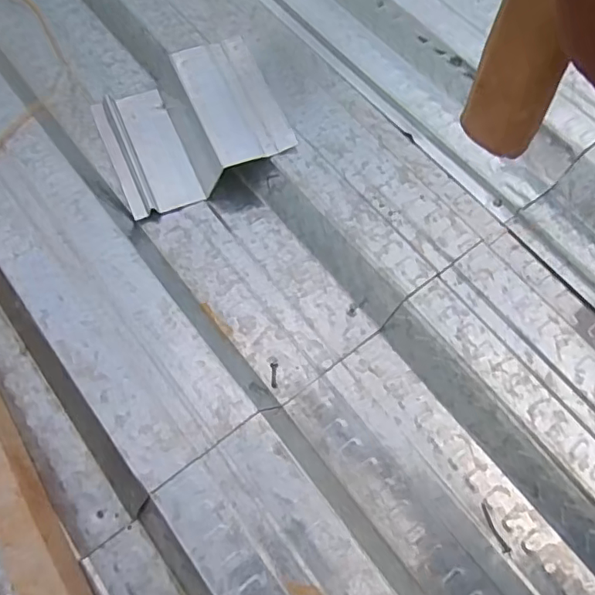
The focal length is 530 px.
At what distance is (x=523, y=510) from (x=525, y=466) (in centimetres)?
4.6

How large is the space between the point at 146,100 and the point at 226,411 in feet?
1.589

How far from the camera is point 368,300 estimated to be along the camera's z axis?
0.628 meters

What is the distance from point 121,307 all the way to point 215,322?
106mm

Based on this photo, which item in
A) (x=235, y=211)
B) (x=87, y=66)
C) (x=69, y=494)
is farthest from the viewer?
(x=87, y=66)

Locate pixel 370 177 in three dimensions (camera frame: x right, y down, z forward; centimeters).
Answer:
(9.1, -14.9, 66.0)

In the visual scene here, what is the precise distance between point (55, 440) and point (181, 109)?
468 millimetres

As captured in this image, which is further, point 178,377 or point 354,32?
point 354,32

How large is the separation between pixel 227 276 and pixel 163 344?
0.134m

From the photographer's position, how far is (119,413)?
0.520 metres

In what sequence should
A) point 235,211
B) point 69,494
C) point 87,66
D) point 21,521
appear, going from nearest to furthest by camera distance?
point 21,521, point 69,494, point 235,211, point 87,66

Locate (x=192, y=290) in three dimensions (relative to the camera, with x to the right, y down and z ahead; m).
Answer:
(-0.125, -0.009, 0.637)

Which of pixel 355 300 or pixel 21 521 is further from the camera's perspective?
pixel 355 300

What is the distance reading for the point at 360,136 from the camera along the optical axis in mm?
688

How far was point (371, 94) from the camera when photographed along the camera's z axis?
792 millimetres

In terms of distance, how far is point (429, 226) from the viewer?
629 millimetres

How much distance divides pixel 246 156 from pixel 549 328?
407 millimetres

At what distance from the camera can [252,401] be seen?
21.05 inches

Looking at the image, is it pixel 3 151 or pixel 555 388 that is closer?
pixel 555 388

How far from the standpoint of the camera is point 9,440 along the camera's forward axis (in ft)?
1.718

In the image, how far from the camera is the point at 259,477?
0.506 meters

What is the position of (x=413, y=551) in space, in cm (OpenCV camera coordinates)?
(11.6, 25.4, 53.3)

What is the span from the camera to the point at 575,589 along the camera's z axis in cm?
52.6
